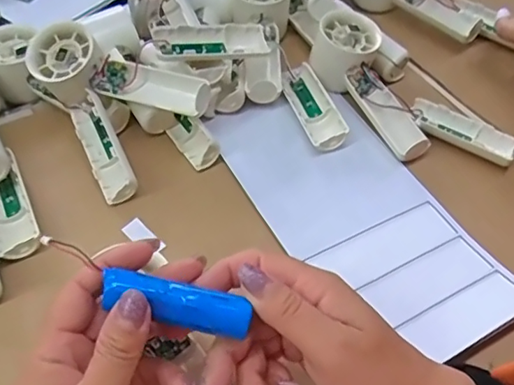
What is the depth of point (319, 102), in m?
0.472
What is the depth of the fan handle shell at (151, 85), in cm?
44.3
